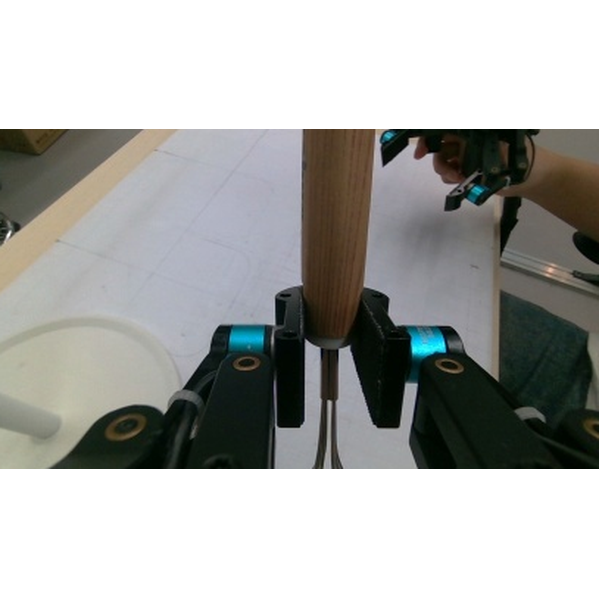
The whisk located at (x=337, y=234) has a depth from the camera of 8.6 centimeters.
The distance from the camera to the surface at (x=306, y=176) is 8.4 centimeters.
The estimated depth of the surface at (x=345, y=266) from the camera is 9.0 centimeters.
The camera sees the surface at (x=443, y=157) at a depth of 37.1 centimeters.
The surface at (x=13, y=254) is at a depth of 36.0 centimeters.
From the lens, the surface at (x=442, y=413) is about 6.0 centimeters away.
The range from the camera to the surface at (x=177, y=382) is 28.4 centimeters.
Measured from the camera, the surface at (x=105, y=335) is 30.1 centimeters away.
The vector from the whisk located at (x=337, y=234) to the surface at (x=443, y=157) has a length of 35.7 centimeters.
